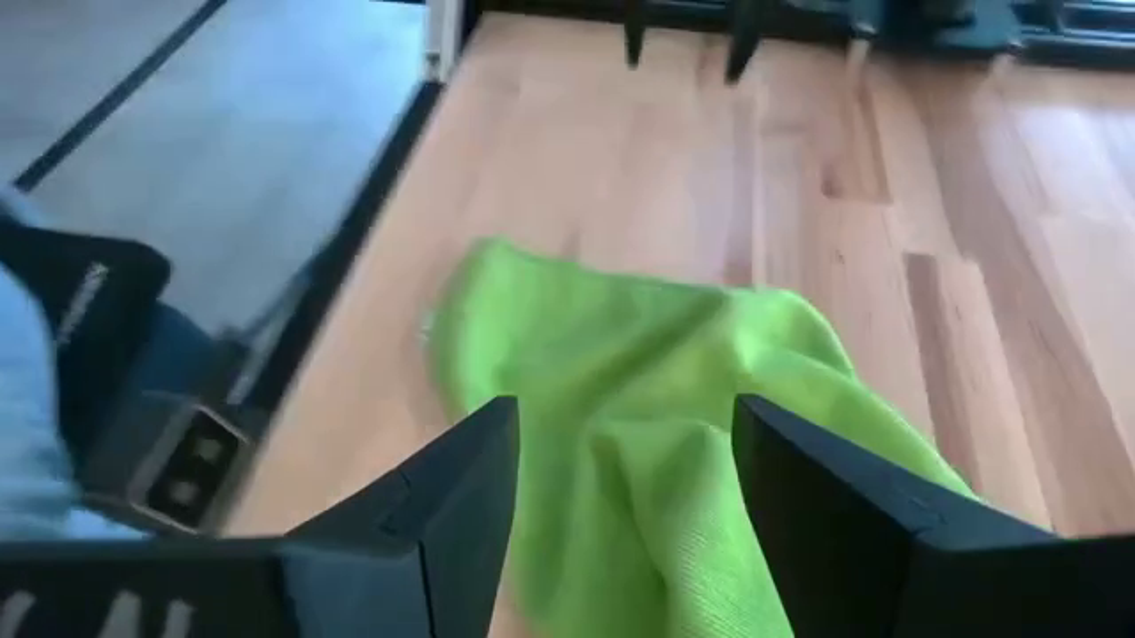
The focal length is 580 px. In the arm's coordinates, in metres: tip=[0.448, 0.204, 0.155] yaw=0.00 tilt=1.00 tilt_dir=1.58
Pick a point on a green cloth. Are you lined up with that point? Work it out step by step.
Green cloth: at (625, 355)
Spot straight below the gripper: (602, 595)
Gap right in the image ≈ 0.015 m
Gap up in the image ≈ 0.113 m
Image right, in the arm's axes = (cos(yaw), sin(yaw)) = (cos(0.00), sin(0.00)) = (1.000, 0.000)
Image up, in the arm's axes = (-sin(yaw), cos(yaw)) = (0.000, 1.000)
Move = gap right × image right + gap up × image up = 0.015 × (1.000, 0.000) + 0.113 × (0.000, 1.000) = (0.015, 0.113) m
Goal = tip + move = (0.448, 0.204) + (0.015, 0.113) = (0.463, 0.317) m
Distance to move = √(0.015² + 0.113²) = 0.114 m
Lined up (within 0.02 m)? 0.114 ≥ 0.02, so no
